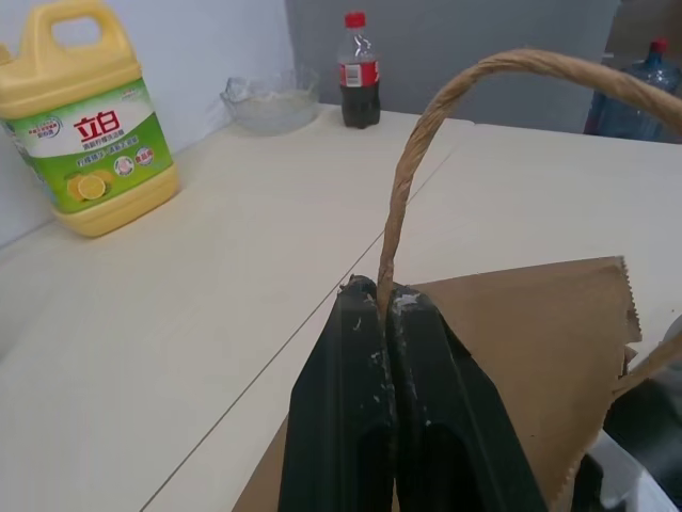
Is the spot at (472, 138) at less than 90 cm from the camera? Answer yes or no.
Yes.
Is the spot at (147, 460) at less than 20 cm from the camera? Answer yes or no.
No.
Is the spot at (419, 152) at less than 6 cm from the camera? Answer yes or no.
No.
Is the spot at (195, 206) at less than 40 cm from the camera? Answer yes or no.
No.
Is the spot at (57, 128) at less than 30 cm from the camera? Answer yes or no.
No.
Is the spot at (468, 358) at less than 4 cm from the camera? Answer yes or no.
No.
